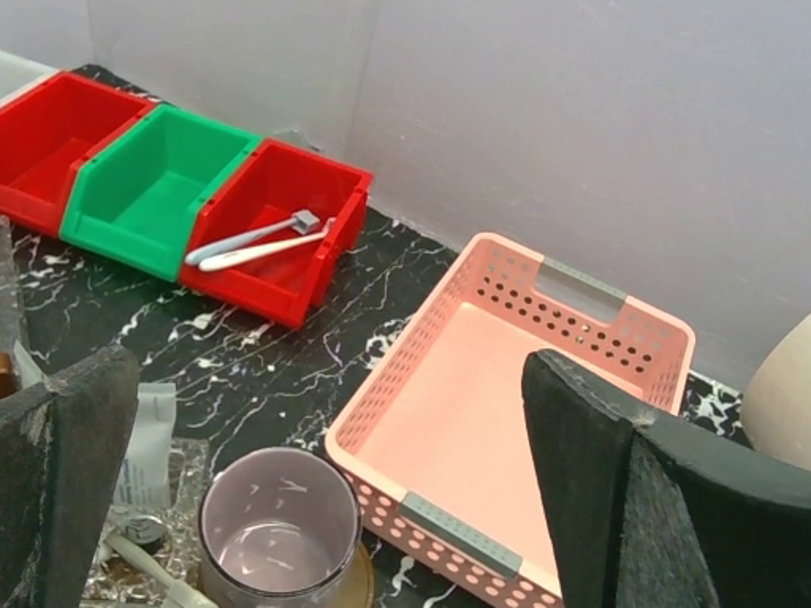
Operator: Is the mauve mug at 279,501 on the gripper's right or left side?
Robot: left
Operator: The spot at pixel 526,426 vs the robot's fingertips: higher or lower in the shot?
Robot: lower
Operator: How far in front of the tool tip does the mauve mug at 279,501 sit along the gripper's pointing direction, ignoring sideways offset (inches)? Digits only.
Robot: 3
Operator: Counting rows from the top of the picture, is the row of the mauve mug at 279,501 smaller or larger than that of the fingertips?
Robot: larger
